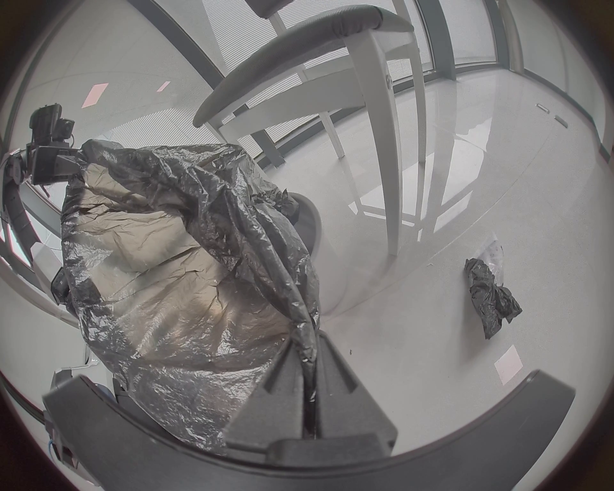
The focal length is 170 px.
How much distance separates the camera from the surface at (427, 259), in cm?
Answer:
I'd say 34.5 cm.
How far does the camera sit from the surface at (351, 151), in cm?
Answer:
Estimated at 64.8 cm.
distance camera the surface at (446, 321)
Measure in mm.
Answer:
266 mm or so.
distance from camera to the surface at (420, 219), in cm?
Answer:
Depth: 39.4 cm.
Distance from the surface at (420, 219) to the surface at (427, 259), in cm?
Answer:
Approximately 11.6 cm.
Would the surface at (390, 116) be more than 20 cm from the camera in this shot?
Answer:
no
